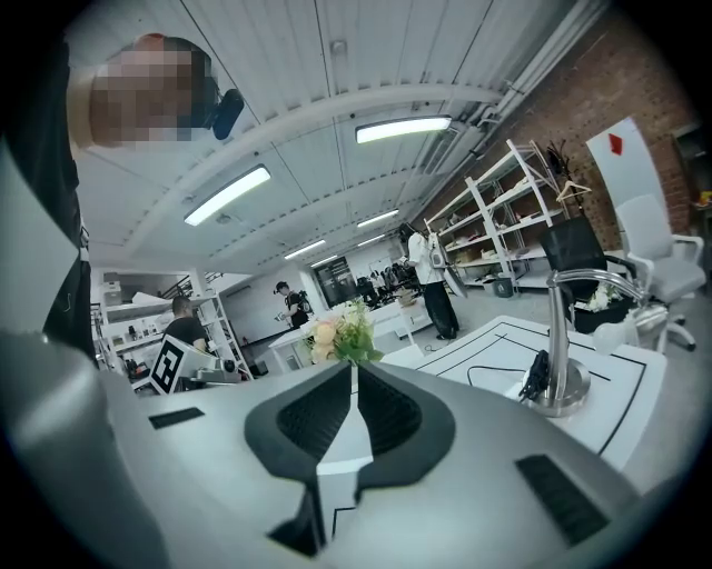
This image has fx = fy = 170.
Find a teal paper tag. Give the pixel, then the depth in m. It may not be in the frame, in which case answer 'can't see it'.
can't see it
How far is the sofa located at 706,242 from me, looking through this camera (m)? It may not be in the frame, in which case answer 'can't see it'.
can't see it
What's the depth of the flowers located at 345,331 in this frame (m)? It may not be in the frame, in which case answer 'can't see it'.
0.29m
